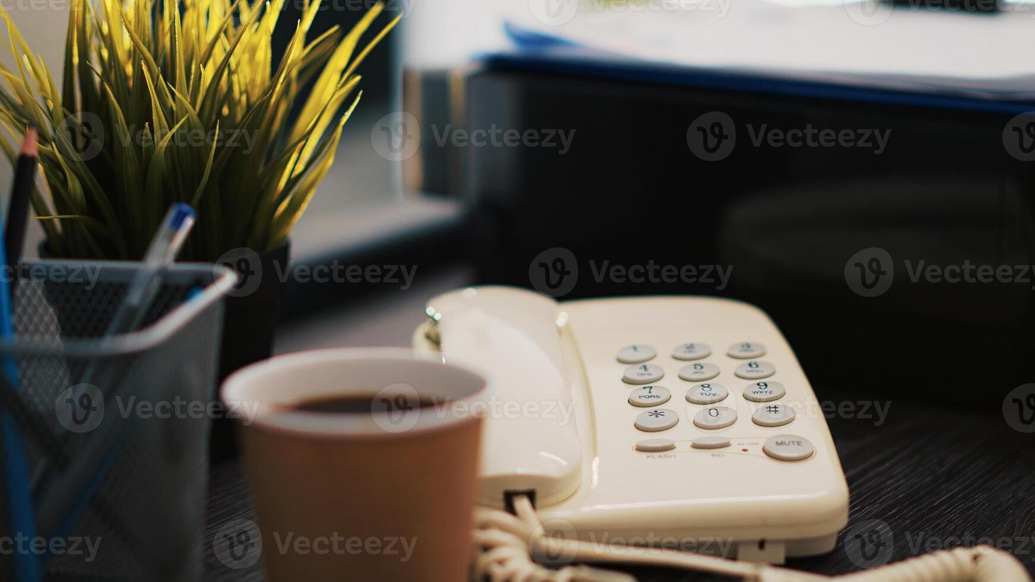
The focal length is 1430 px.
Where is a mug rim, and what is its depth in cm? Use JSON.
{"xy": [342, 420], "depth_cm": 44.3}
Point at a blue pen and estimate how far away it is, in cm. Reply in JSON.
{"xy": [123, 321], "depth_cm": 49.9}
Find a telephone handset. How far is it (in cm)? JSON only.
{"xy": [515, 389], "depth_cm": 60.4}
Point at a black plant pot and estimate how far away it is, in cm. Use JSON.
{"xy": [249, 325], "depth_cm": 61.6}
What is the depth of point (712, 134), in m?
0.743
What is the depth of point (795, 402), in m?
0.614
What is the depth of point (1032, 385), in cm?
67.1
